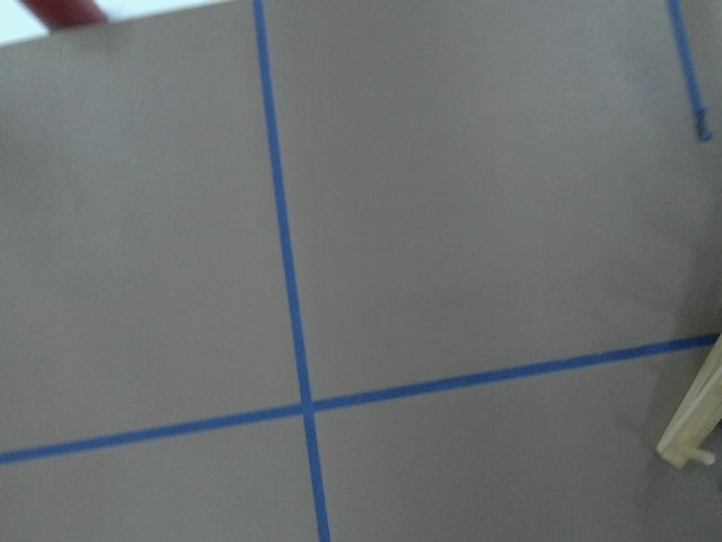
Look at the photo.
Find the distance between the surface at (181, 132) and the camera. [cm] Close to 51.5cm.
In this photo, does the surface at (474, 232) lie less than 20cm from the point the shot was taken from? nope
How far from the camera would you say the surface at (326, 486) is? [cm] About 46.7cm from the camera.
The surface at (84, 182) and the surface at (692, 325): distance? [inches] ~23.2in
